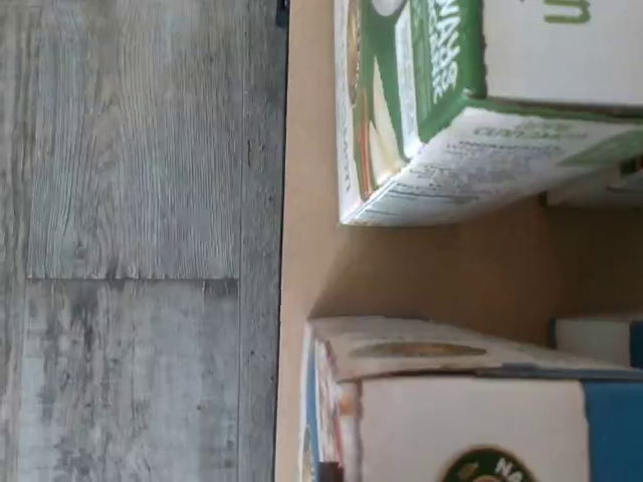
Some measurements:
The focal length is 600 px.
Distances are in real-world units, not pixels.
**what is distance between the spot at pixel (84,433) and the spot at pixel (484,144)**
33.0 cm

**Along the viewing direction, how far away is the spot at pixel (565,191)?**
30.7 cm

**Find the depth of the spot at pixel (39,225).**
38.8 cm

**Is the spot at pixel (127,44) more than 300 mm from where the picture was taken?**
Yes

